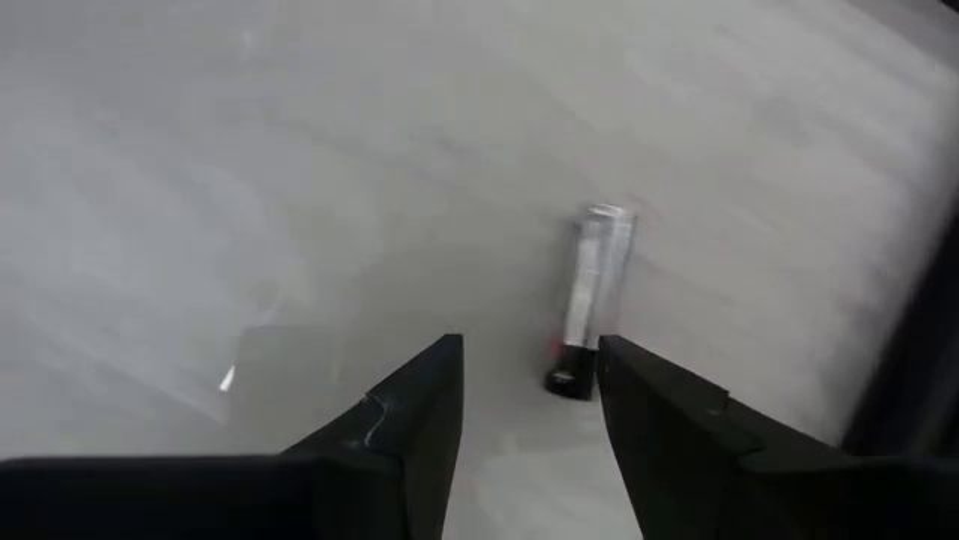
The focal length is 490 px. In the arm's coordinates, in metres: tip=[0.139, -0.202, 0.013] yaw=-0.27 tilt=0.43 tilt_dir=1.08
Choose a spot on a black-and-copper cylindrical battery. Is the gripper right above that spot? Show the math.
Black-and-copper cylindrical battery: pixel (607, 222)
Where the gripper would land: (512, 344)
Offset right in the picture ≈ 0.028 m
Offset up in the picture ≈ 0.035 m
Picture right, in the arm's axes = (cos(yaw), sin(yaw)) = (cos(-0.27), sin(-0.27)) = (0.964, -0.267)
Picture up, in the arm's axes = (-sin(yaw), cos(yaw)) = (0.267, 0.964)
Move = offset right × picture right + offset up × picture up = 0.028 × (0.964, -0.267) + 0.035 × (0.267, 0.964) = (0.036, 0.026) m
New position = tip + move = (0.139, -0.202) + (0.036, 0.026) = (0.175, -0.176) m
Distance to move = √(0.036² + 0.026²) = 0.044 m
Lined up (within 0.02 m)? 0.044 ≥ 0.02, so no
